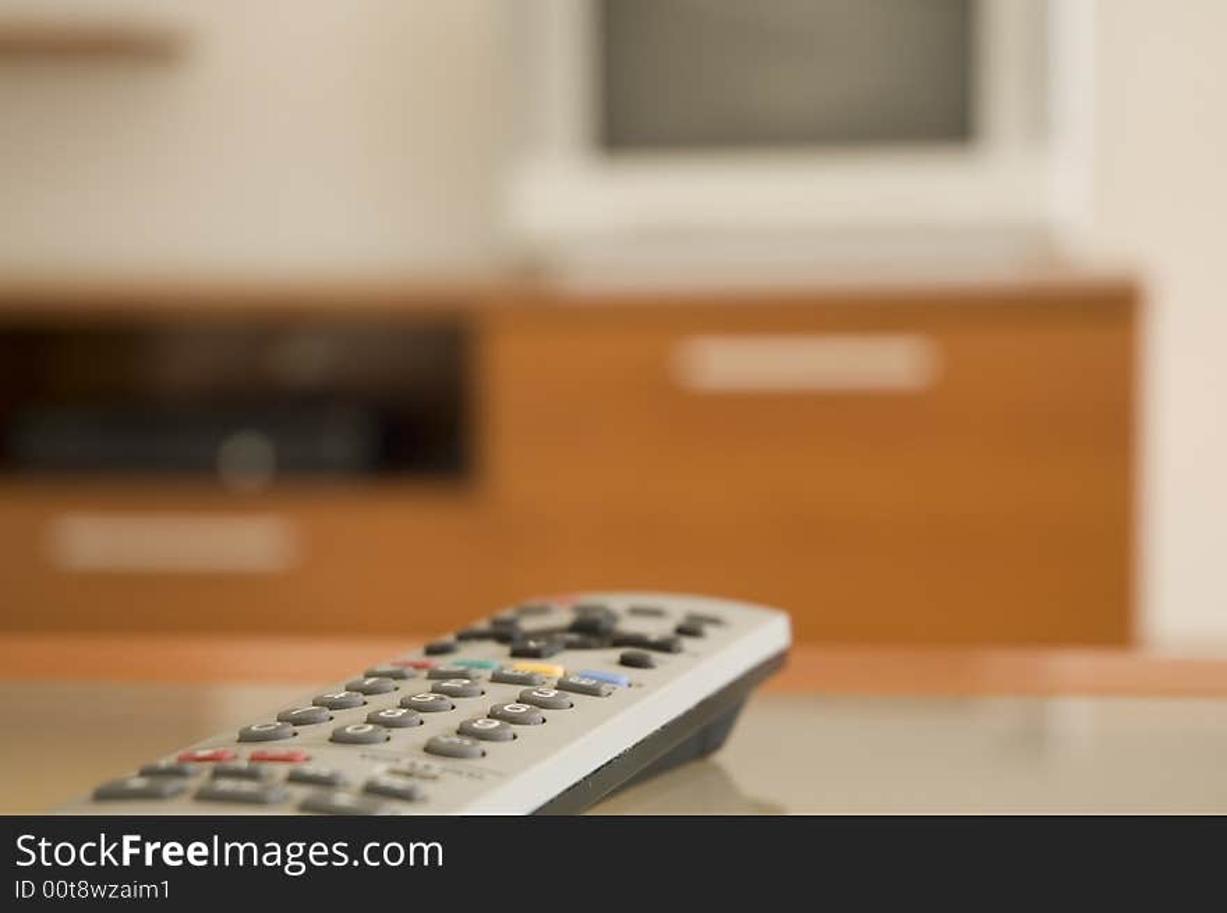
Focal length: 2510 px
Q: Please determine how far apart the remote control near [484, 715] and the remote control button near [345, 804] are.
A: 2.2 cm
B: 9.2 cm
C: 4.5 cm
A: C
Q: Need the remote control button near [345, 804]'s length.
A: 1.1 cm
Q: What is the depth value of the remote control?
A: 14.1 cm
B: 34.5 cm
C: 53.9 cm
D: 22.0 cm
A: B
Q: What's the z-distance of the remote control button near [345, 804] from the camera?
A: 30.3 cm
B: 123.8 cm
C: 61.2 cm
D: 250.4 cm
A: A
